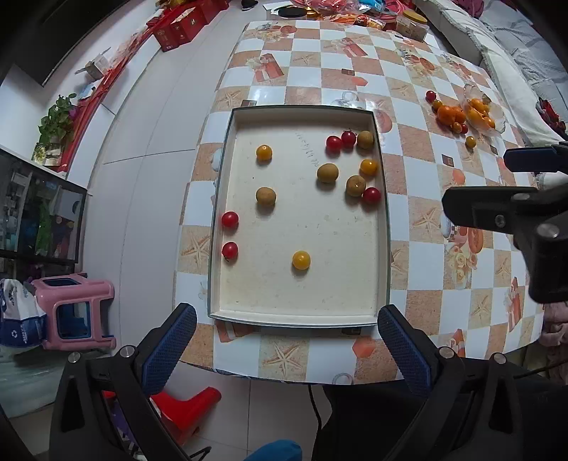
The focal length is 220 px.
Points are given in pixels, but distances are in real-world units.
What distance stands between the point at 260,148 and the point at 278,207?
8.5 cm

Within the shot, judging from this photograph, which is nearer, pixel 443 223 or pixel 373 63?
pixel 443 223

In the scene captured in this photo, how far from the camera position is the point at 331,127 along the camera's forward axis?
0.29 meters

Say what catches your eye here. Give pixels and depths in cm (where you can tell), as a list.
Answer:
- white tray (301, 316): 25.6 cm
- pink stool (76, 312)

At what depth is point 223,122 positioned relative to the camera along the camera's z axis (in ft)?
0.99

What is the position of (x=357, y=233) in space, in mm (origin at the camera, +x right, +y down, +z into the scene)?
(90, -11, 266)

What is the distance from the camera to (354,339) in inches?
9.70

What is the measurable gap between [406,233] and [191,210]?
297 millimetres

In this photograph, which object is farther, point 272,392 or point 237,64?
point 272,392

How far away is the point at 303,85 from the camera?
311mm

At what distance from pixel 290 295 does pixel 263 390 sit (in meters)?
0.80

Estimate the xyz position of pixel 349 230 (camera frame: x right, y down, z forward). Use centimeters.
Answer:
(7.9, -1.4, 26.7)

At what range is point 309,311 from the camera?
0.842ft

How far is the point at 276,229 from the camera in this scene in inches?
10.70

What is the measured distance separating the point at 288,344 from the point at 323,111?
1.049 ft

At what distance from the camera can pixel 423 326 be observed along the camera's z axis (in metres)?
0.24

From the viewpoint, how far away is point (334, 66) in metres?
0.32

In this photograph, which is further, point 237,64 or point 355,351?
point 237,64
